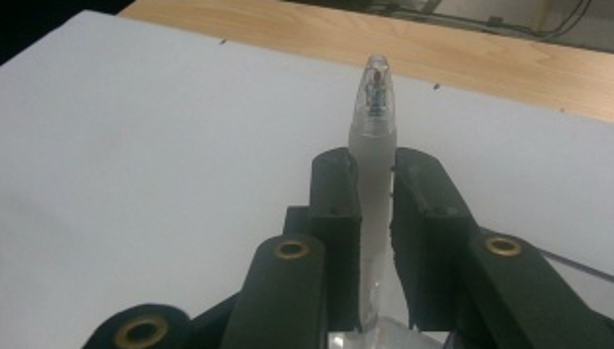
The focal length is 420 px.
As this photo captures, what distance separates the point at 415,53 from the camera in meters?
0.363

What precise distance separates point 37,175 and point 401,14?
1.535 metres

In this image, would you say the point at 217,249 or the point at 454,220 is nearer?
the point at 454,220

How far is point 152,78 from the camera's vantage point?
37.6 cm

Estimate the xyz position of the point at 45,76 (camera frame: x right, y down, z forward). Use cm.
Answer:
(-24.1, -9.0, 41.3)

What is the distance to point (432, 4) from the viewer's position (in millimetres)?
1630

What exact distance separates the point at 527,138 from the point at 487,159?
3.2cm

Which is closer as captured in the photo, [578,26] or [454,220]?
[454,220]

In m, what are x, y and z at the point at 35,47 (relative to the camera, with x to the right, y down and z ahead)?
(-0.272, -0.128, 0.451)

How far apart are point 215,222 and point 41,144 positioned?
18.1 centimetres

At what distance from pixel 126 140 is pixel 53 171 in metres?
0.056

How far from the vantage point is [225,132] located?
1.028ft

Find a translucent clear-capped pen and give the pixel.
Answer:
(372, 140)

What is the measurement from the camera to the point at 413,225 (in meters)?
0.082

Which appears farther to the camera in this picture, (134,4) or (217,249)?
(134,4)

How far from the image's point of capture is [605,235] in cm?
20.4

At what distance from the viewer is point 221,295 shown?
22.8 centimetres

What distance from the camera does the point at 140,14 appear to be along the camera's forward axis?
500mm
